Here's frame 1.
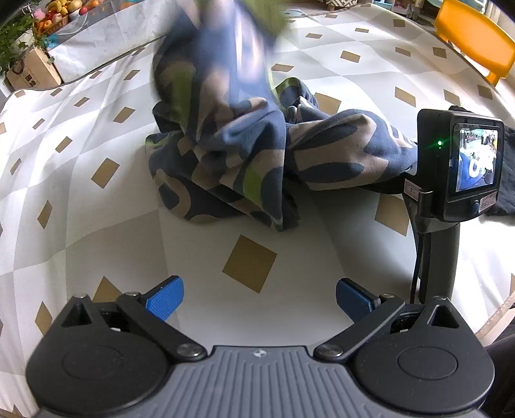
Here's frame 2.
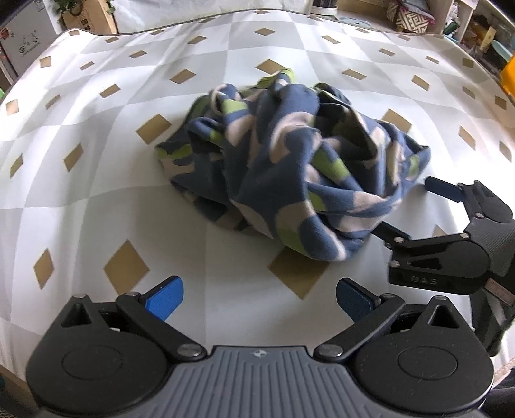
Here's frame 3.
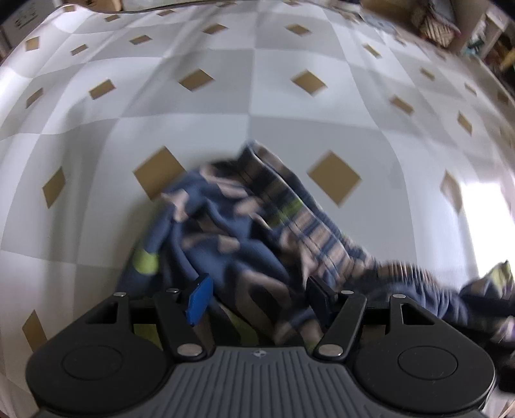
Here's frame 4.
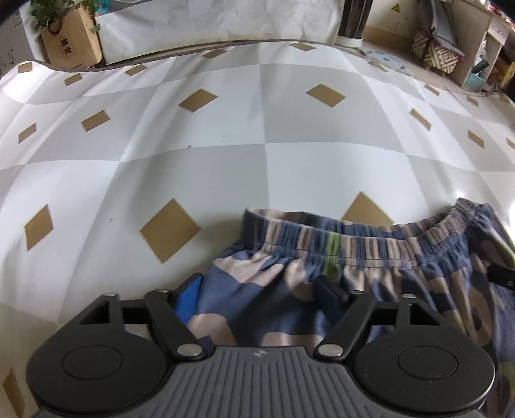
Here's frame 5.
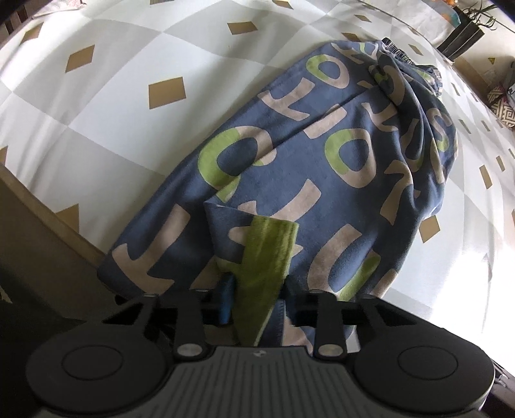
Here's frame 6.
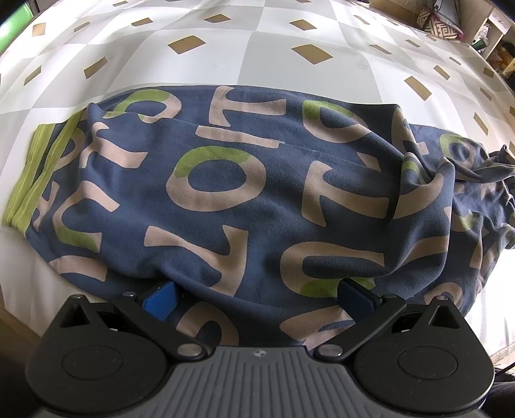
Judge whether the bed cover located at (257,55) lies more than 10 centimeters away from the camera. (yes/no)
Yes.

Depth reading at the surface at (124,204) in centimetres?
It's 16.1 centimeters away.

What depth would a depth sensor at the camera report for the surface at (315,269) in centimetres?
Looks like 15.4 centimeters.

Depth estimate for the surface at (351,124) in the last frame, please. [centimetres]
It's roughly 20.3 centimeters from the lens.

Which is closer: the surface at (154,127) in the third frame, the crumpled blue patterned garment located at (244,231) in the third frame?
The crumpled blue patterned garment located at (244,231) in the third frame is nearer the lens.

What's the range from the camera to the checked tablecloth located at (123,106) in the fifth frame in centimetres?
Maybe 21.9 centimeters.

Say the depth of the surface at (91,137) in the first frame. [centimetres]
Roughly 37.8 centimeters.

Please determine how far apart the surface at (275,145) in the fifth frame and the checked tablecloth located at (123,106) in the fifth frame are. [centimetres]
Looks like 18.2 centimeters.

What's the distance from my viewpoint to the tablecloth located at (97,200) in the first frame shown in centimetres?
Looks like 28.1 centimeters.

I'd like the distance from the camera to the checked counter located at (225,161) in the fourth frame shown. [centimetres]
Depth: 22.7 centimeters.

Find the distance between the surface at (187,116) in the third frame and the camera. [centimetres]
It's 25.9 centimeters away.

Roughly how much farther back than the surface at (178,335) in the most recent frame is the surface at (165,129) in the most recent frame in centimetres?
Close to 12.3 centimeters.

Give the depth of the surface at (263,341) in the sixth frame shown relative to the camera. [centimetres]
Roughly 13.5 centimeters from the viewpoint.

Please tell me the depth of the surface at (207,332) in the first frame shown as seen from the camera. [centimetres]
The depth is 21.1 centimeters.

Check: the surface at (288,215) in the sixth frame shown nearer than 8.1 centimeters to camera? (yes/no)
No.

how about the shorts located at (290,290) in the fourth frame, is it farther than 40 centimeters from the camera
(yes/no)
No.

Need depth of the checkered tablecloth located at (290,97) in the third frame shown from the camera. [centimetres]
Maybe 29.5 centimeters.

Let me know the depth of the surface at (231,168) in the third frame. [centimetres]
20.6 centimeters.

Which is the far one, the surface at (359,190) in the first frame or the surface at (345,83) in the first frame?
The surface at (345,83) in the first frame, by depth.

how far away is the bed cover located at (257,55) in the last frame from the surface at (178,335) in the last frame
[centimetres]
About 30.4 centimeters apart.

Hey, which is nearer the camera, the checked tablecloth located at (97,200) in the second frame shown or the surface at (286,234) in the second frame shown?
The surface at (286,234) in the second frame shown is the nearer one.

